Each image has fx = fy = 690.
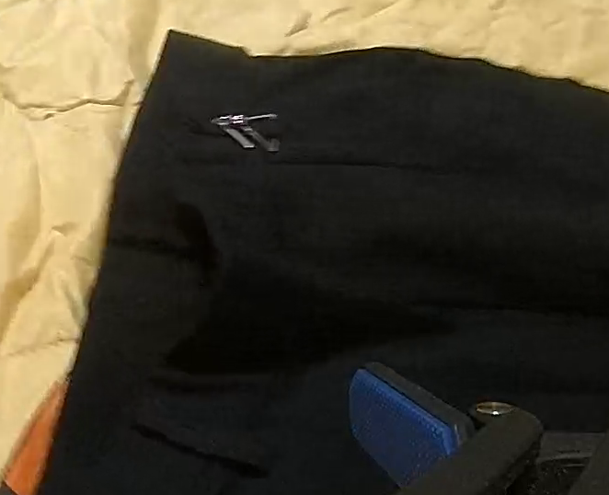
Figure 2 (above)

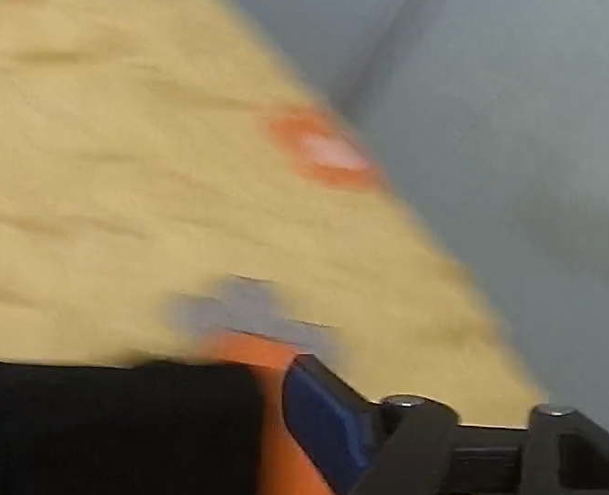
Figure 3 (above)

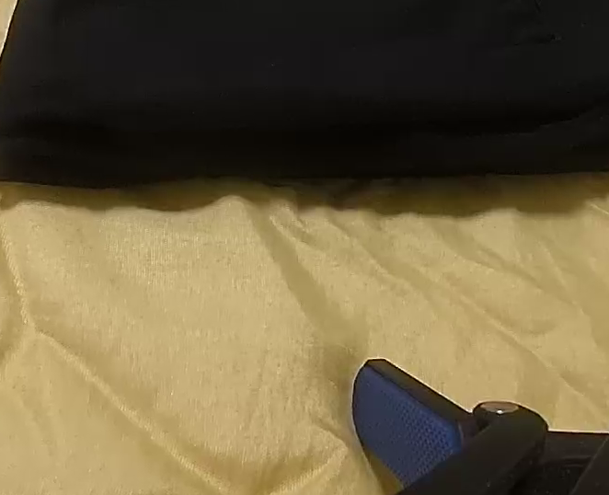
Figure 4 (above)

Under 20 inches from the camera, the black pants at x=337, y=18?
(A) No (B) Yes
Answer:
B
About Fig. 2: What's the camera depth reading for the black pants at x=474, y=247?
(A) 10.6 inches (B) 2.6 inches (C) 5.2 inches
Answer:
A
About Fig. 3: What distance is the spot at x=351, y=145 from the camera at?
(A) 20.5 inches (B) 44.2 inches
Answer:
A
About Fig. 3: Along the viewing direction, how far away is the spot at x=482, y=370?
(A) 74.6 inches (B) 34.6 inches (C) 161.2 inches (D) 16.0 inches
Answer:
D
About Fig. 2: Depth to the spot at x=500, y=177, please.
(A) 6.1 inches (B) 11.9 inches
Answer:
B
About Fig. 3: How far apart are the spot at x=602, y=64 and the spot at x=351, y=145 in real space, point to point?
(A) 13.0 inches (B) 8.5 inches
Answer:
A
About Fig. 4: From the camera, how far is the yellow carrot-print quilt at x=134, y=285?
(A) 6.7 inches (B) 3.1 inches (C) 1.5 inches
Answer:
A
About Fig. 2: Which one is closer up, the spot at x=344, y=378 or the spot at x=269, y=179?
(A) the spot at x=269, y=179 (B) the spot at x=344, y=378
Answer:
B
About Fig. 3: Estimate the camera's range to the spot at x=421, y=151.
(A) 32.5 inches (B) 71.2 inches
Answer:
A
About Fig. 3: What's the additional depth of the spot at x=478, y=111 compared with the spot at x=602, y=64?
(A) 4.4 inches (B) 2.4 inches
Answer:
A
